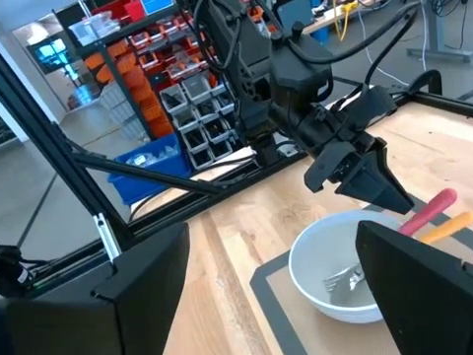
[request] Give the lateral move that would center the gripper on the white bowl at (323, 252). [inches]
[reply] 4.0 in right
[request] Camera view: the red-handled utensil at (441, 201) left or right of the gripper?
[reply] right
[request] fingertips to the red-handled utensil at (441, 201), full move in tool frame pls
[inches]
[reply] 8.0 in right, then 3.3 in down, then 8.3 in forward
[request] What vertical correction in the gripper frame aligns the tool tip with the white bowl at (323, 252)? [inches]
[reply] 7.5 in down
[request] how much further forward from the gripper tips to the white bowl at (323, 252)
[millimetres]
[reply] 275 mm
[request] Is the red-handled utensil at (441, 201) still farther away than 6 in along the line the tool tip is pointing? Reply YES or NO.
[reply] YES
